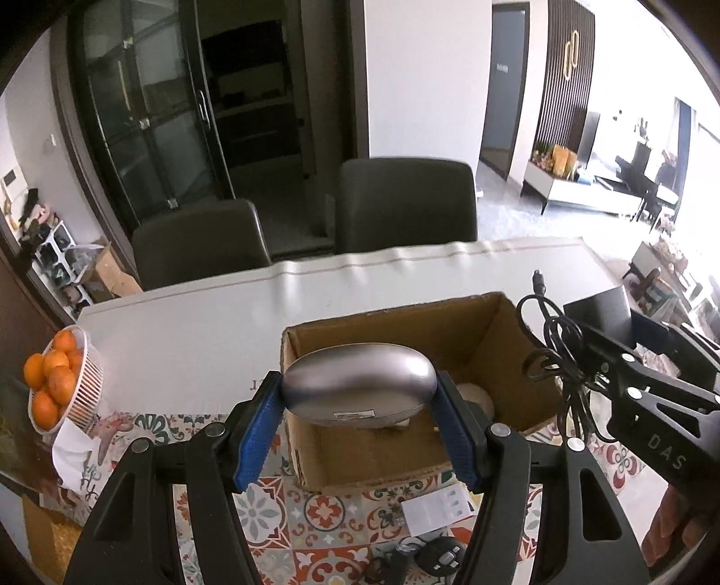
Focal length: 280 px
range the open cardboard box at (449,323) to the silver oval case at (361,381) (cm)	21.2
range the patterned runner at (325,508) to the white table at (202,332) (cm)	35.3
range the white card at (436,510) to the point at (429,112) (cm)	139.8
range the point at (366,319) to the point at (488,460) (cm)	19.8
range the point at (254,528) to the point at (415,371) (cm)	32.4
